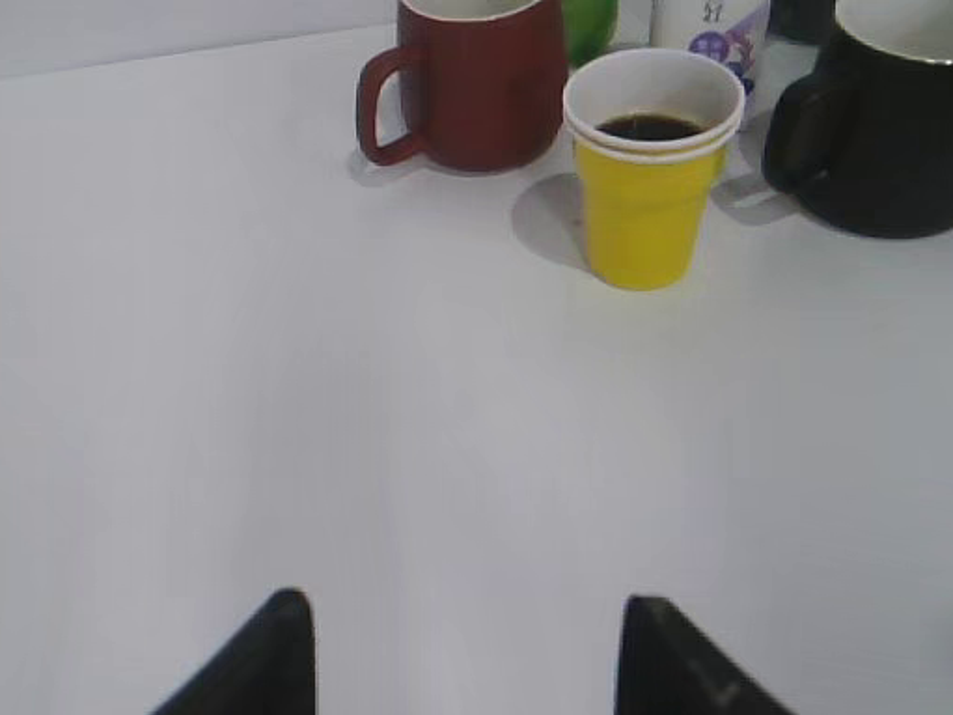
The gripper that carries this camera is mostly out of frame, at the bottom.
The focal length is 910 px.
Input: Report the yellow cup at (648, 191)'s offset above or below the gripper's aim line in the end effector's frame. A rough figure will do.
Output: Up 3 centimetres.
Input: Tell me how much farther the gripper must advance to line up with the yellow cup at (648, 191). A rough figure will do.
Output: 28 centimetres.
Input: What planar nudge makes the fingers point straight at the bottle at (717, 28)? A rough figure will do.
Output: Right 13 centimetres and up 9 centimetres.
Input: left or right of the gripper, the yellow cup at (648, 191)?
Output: Right.
